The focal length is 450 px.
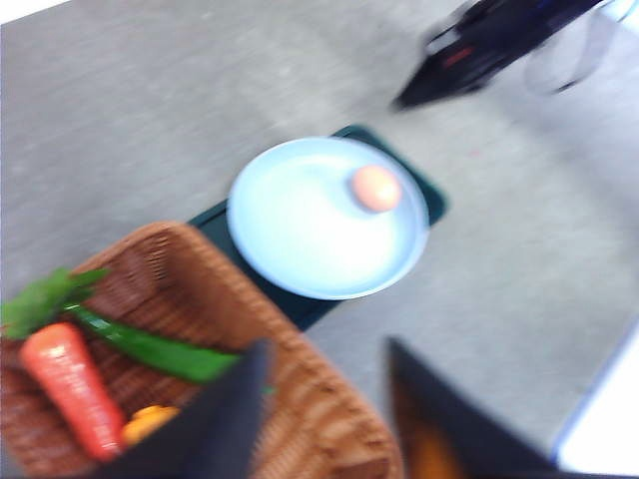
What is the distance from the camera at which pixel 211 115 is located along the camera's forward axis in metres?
0.561

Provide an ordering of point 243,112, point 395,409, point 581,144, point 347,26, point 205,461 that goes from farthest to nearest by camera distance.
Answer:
point 347,26
point 581,144
point 243,112
point 395,409
point 205,461

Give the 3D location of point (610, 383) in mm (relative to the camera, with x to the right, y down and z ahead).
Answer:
(271, 141, 444)

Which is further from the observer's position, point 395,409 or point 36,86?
point 36,86

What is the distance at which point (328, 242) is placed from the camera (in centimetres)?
48.4

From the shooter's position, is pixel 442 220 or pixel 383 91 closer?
pixel 442 220

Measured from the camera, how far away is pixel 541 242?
525 millimetres

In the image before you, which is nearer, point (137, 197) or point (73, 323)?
point (73, 323)

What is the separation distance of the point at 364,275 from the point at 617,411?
0.884 ft

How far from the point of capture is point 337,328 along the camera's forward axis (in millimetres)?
440

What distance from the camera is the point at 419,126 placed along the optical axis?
598mm

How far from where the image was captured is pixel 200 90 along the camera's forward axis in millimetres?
580

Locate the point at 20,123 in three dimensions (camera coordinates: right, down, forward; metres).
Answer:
(-0.356, -0.132, 0.519)

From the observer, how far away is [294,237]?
48.1cm

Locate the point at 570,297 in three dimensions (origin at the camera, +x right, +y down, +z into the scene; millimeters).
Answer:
(257, 64, 492)

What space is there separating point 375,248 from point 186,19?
43.9 cm

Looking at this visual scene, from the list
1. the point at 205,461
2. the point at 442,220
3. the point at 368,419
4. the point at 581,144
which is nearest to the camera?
the point at 205,461

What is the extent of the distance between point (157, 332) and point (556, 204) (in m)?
0.474

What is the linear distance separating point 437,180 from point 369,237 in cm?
12.7

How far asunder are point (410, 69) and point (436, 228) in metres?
0.269

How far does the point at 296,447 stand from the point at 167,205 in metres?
0.278

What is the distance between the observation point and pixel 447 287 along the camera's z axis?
18.84 inches

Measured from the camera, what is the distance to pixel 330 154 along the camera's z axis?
537 millimetres
